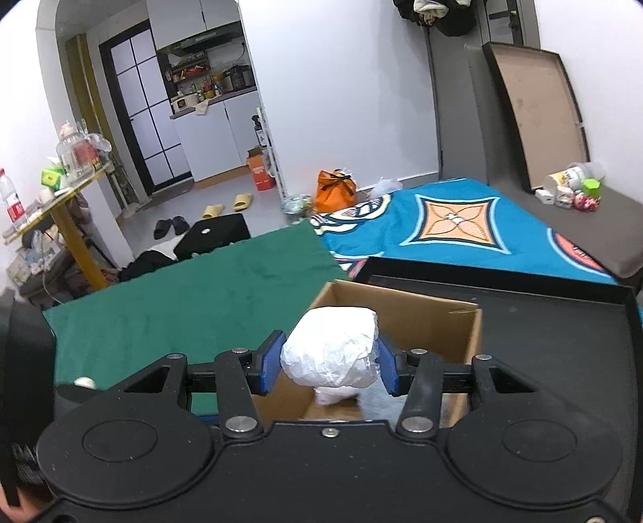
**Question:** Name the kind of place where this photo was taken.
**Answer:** Inside a home

**Question:** Which is nearer to the camera, would you say: point column 147, row 180 or point column 452, row 193? Answer in a sentence.
**Answer:** In the depth comparison of point column 147, row 180 and point column 452, row 193, the closer one is point column 452, row 193.

**Question:** Point column 259, row 48 and the cardboard box seen at column 442, row 318: which of them is farther from the lens? Answer in a sentence.
**Answer:** Of point column 259, row 48 and the cardboard box seen at column 442, row 318, the one farther from the camera is point column 259, row 48.

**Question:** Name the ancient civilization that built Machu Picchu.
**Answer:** The Inca

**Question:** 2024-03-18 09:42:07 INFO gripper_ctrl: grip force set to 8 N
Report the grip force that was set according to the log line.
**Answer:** The grip force was set to 8 N.

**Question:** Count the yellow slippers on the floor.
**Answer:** Two slippers

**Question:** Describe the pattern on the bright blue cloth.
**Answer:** It has an orange flower-like motif inside a pale, dark-bordered shape.

**Question:** How far off is point column 452, row 193 from the cardboard box seen at column 442, row 318, in mm? Answer in a sentence.
**Answer:** In the real scene, the cardboard box seen at column 442, row 318 and point column 452, row 193 are separated by 416 mm, point to point.

